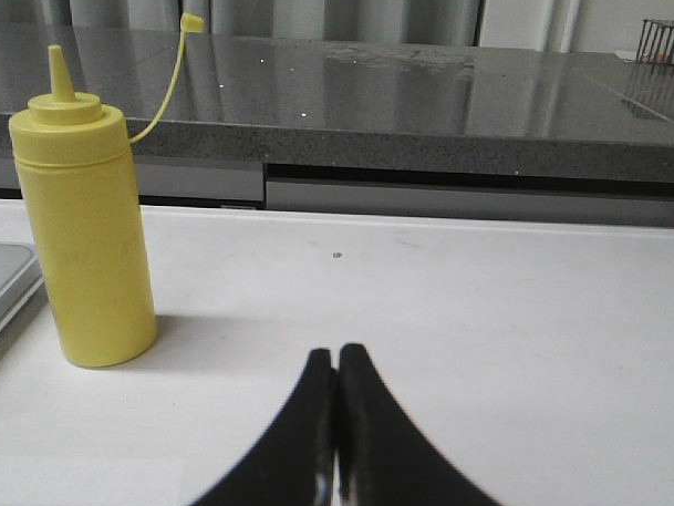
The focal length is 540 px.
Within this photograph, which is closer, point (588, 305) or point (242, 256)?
point (588, 305)

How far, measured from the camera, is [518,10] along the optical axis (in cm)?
104.8

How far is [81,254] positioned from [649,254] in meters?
0.507

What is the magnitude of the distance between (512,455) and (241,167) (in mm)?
391

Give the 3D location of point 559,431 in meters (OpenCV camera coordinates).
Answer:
(0.135, 0.108, 0.336)

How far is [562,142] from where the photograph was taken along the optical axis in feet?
1.781

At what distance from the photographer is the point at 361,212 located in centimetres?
60.4

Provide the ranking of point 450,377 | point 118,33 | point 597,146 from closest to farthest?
1. point 450,377
2. point 597,146
3. point 118,33

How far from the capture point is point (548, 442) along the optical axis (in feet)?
1.078

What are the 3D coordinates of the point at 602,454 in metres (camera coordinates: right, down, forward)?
(0.154, 0.116, 0.322)

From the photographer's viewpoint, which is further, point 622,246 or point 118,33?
point 118,33

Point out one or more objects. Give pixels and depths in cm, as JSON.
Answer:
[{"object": "bottle", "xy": [85, 236], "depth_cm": 31.4}]

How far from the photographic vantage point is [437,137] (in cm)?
54.3

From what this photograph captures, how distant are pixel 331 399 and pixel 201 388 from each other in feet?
0.941

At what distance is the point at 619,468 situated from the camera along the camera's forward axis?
1.027 ft

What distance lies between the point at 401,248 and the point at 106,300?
0.282 meters

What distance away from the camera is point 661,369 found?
0.390 m

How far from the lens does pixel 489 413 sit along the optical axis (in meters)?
0.347
